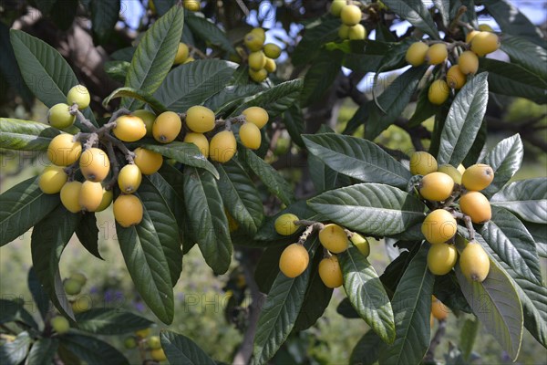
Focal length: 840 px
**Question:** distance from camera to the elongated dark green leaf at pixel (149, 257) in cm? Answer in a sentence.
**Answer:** In this image, the depth of the elongated dark green leaf at pixel (149, 257) is roughly 85.0 cm.

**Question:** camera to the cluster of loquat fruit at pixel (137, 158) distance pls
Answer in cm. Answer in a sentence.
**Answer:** The cluster of loquat fruit at pixel (137, 158) has a depth from the camera of 82.8 cm.

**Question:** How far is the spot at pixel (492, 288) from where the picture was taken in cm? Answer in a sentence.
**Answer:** The range from the camera to the spot at pixel (492, 288) is 81.8 cm.

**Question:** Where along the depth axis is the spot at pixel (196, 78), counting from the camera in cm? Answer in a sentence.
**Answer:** The spot at pixel (196, 78) has a depth from the camera of 93.6 cm.

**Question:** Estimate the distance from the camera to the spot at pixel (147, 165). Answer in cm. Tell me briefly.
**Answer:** The spot at pixel (147, 165) sits 83.4 cm from the camera.

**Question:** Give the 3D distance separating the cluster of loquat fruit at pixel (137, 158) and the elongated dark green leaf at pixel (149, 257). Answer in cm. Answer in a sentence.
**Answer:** The distance of the cluster of loquat fruit at pixel (137, 158) from the elongated dark green leaf at pixel (149, 257) is about 10.3 cm.

